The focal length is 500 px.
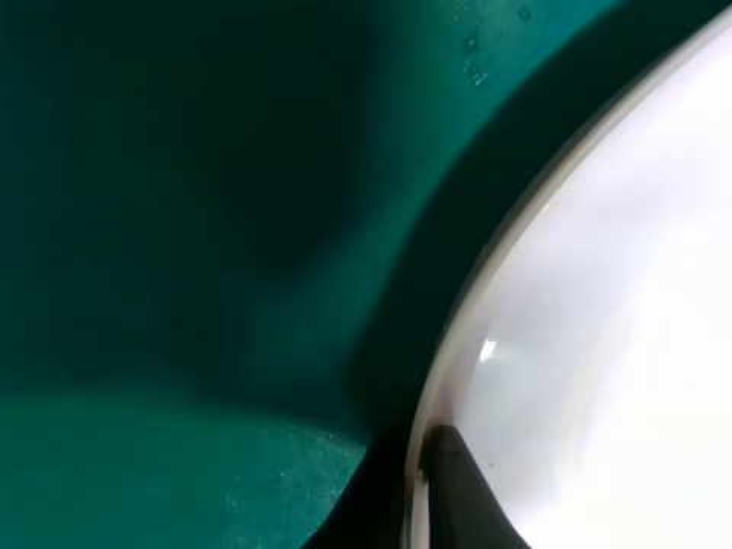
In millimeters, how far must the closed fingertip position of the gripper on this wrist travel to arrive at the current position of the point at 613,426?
43

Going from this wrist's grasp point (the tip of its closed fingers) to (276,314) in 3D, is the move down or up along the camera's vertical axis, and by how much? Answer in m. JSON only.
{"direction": "up", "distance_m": 0.027}

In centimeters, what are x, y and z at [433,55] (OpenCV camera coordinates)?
(0.9, -2.9, 6.6)

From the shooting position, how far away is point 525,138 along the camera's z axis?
7.0 centimetres

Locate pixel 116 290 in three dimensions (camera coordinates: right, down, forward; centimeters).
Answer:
(-3.8, 0.2, 8.0)

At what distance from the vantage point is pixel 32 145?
0.070 metres

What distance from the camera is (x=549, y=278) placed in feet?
0.265

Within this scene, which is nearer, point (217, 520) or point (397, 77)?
point (397, 77)

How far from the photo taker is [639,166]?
74 mm

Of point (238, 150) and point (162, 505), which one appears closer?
point (238, 150)

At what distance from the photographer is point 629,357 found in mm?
91

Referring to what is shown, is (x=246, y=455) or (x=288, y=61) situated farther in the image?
(x=246, y=455)

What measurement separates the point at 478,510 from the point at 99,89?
7.3 centimetres

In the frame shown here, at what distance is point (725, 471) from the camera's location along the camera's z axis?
108 mm

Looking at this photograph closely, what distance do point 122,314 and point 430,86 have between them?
0.192ft

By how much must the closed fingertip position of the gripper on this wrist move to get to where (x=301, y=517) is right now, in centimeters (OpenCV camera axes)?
(-2.2, 1.6, 0.9)

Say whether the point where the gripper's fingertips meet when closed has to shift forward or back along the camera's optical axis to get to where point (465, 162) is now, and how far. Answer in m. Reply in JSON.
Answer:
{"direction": "back", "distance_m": 0.024}

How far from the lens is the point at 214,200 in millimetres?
75

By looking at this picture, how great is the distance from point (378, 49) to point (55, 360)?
0.228 ft

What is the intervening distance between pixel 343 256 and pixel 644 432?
75 millimetres

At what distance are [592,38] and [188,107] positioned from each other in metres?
0.056

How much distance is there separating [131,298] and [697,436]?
11.6 centimetres

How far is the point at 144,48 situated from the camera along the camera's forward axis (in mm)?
65

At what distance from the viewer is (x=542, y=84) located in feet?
0.220

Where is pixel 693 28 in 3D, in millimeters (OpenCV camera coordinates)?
(47, -35, 66)
